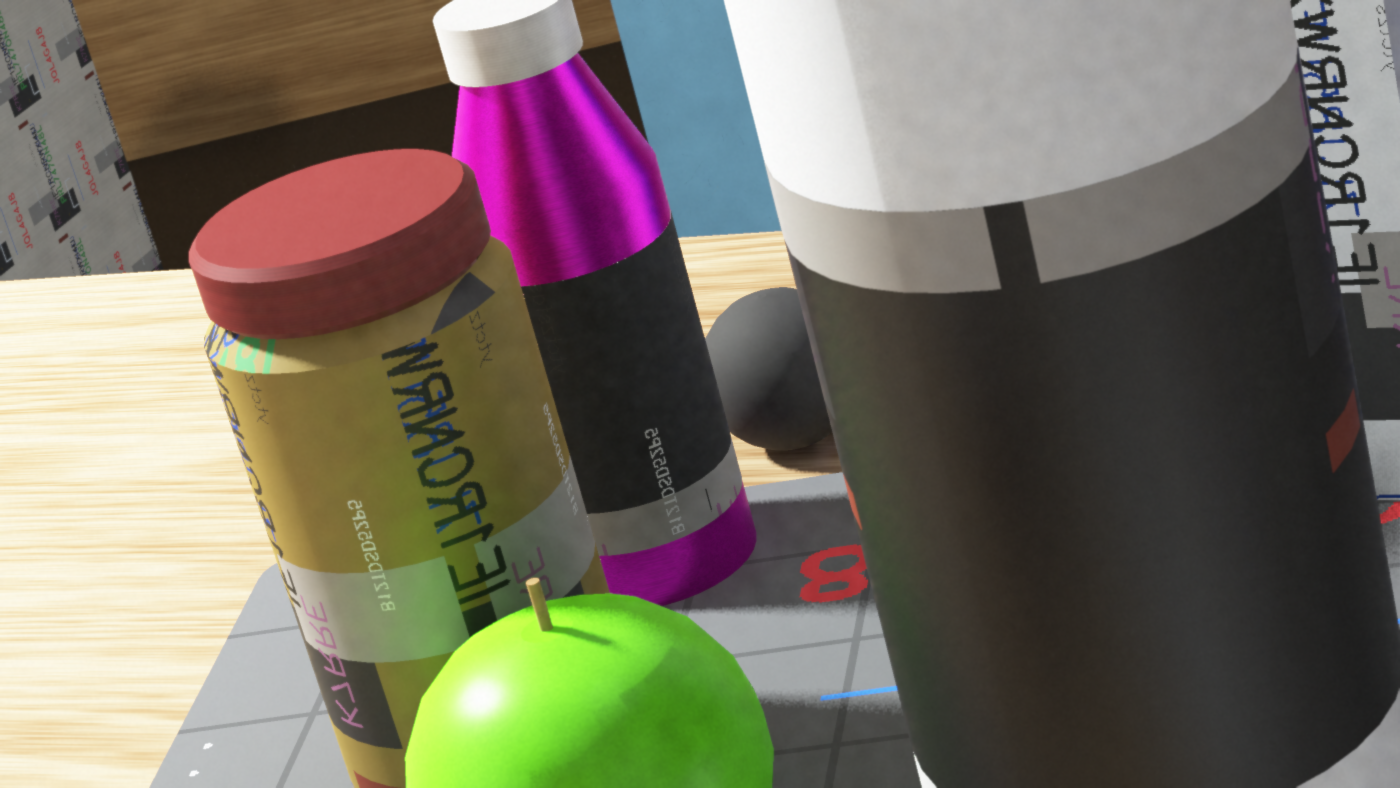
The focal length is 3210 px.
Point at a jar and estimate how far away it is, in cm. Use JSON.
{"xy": [389, 427], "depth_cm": 61.1}
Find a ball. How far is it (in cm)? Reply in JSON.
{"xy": [768, 372], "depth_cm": 76.6}
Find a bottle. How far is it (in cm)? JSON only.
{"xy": [601, 296], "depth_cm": 69.8}
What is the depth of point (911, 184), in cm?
48.9
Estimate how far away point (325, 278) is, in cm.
60.1
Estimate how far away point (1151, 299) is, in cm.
49.3
